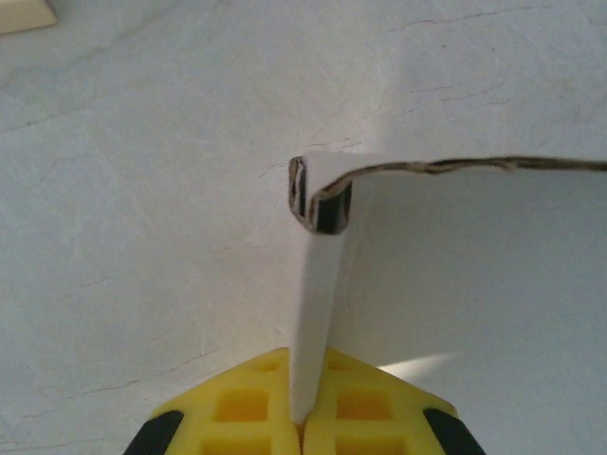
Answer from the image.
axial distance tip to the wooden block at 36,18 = 6.7cm.
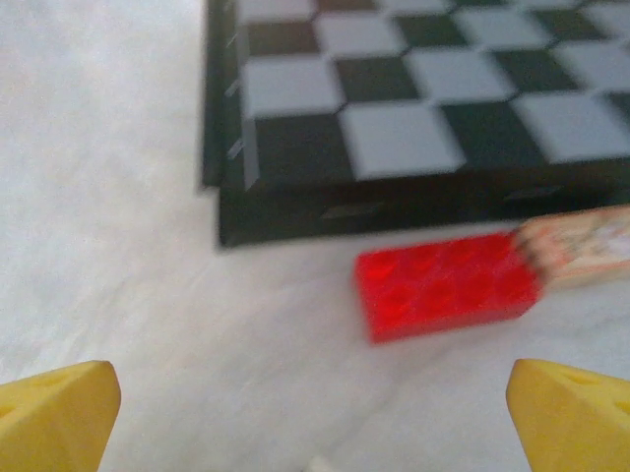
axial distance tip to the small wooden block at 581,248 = 7.4cm.
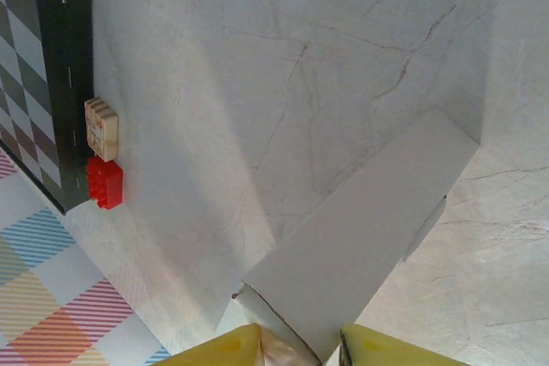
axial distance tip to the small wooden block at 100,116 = 27.0cm.
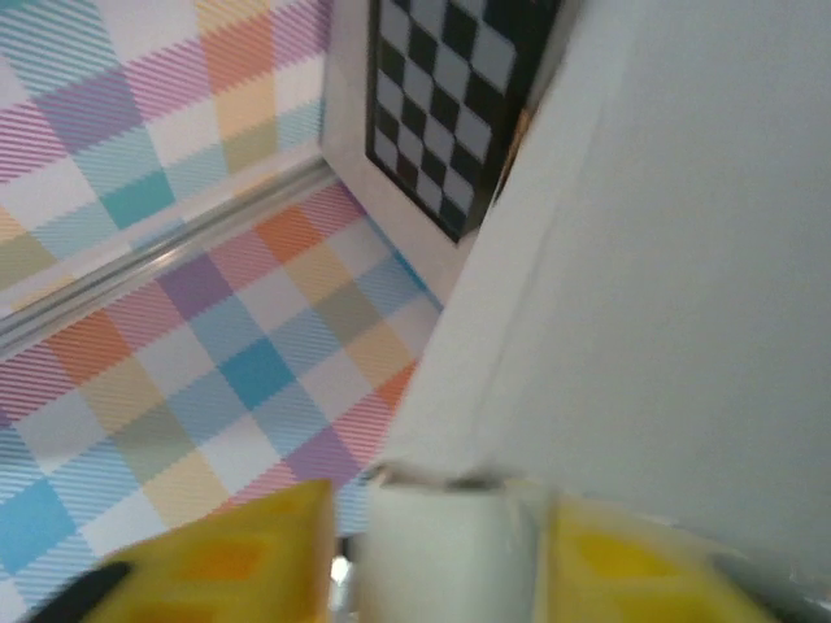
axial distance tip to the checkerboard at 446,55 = 43.2cm.
